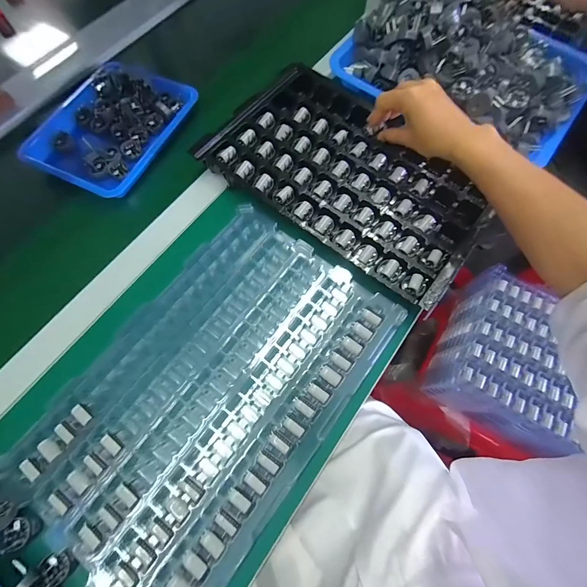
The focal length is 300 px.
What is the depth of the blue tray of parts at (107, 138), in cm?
44.0
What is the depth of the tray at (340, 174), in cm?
39.2
